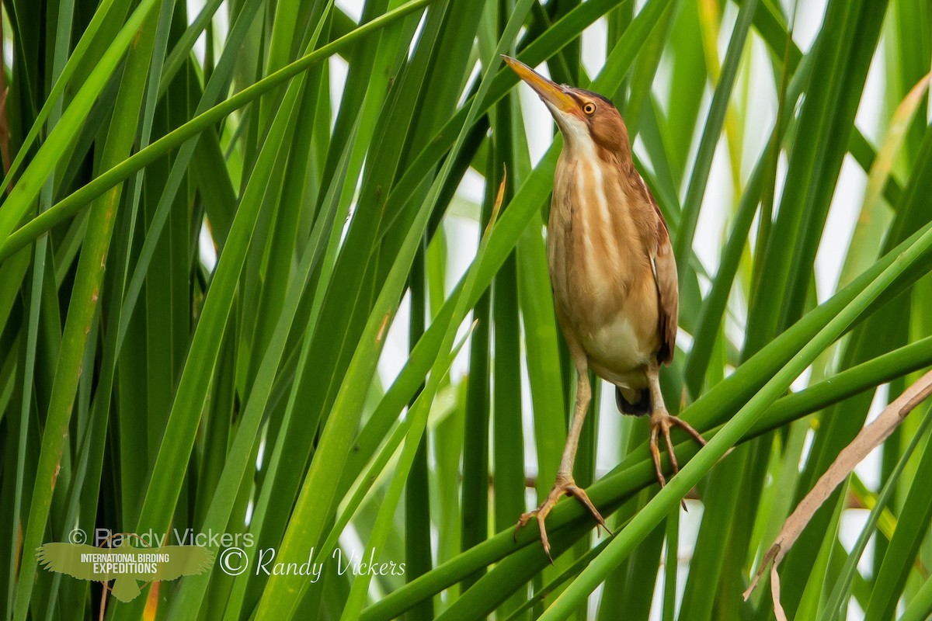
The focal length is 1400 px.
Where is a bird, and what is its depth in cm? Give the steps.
Location: (606, 275)
Opposite edges: (584, 89), (606, 529)
Span in the image = √((606 - 584)² + (529 - 89)²) = 441 px
Physical span ≈ 23.0 cm
Distance = focal length × physical span / span in the image = 1400 × 23.0 / 441 = 73.0 cm
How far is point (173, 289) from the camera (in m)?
0.569
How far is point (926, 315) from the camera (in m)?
0.684
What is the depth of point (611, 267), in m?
0.725
